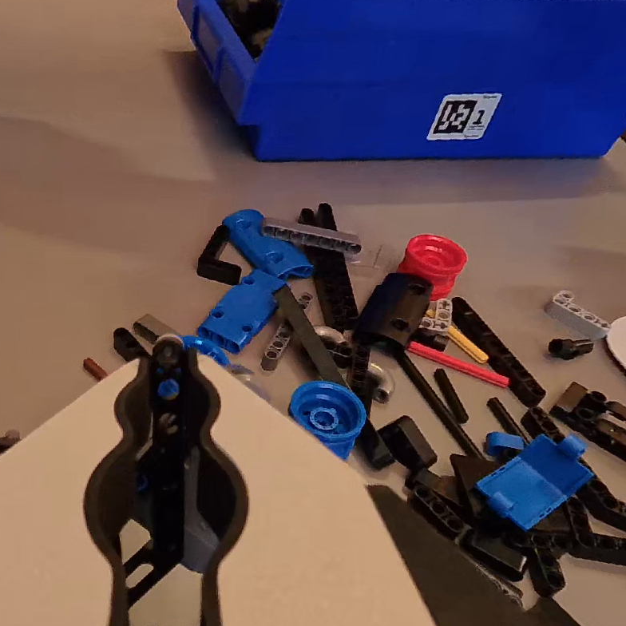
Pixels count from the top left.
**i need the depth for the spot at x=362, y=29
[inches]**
Its depth is about 15.9 inches.

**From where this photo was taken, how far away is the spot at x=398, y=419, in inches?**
Looks like 10.8 inches.

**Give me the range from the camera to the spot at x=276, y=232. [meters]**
The depth is 0.362 meters.

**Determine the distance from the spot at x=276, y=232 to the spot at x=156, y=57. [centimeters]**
roughly 26.3 centimeters

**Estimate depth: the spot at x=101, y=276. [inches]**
12.7 inches or so.

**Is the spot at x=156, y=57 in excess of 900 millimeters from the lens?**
no

